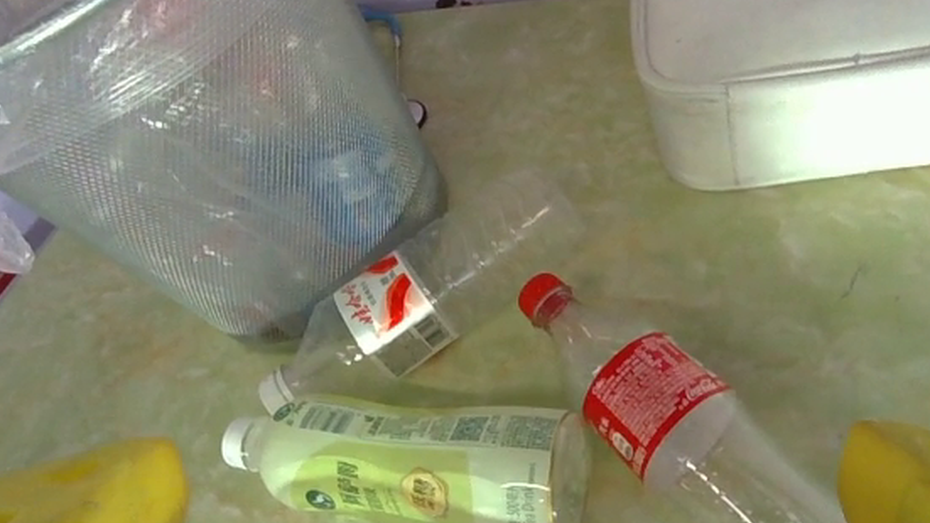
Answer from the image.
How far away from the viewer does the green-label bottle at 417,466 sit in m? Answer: 0.327 metres
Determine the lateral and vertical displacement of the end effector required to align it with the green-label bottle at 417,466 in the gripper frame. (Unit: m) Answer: left by 0.042 metres / down by 0.183 metres
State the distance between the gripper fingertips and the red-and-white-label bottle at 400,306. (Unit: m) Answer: 0.309 metres
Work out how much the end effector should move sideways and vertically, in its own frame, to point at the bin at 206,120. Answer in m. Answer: left by 0.141 metres / down by 0.022 metres
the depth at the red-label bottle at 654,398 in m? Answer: 0.306 metres
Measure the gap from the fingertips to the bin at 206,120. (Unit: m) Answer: 0.272 metres
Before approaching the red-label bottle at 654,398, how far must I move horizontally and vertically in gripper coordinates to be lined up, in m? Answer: right by 0.071 metres / down by 0.138 metres
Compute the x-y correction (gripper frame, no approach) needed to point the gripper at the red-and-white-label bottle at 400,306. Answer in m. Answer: left by 0.060 metres / down by 0.148 metres
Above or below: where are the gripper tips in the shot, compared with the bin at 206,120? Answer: below
